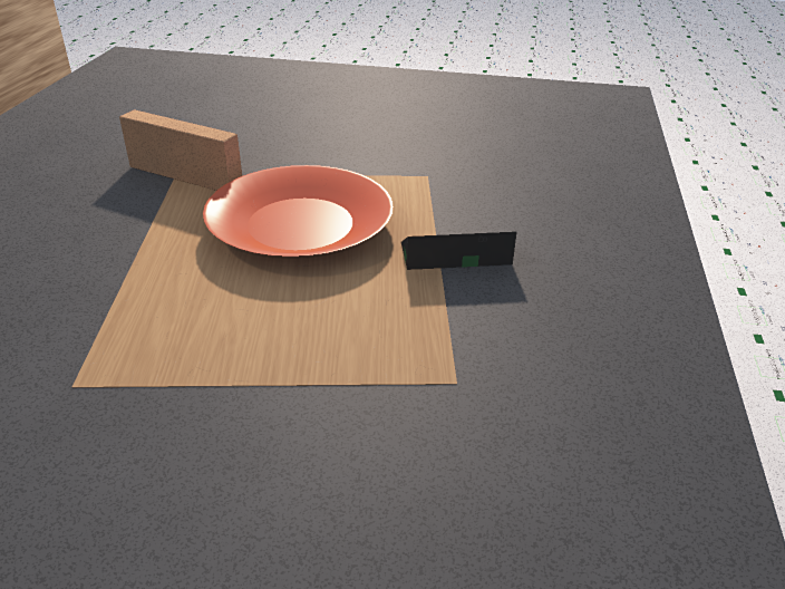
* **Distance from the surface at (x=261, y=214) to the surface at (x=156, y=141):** 0.143 m
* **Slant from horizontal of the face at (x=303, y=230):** 0 deg
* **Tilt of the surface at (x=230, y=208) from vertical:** 62 deg
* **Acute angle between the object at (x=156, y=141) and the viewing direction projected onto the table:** 64 deg
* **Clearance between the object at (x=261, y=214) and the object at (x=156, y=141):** 0.012 m
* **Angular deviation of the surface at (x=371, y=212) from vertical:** 62 deg
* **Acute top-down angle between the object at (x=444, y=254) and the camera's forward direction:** 83 deg
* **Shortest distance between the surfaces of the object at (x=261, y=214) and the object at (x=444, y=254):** 0.020 m
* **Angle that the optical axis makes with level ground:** 35 deg
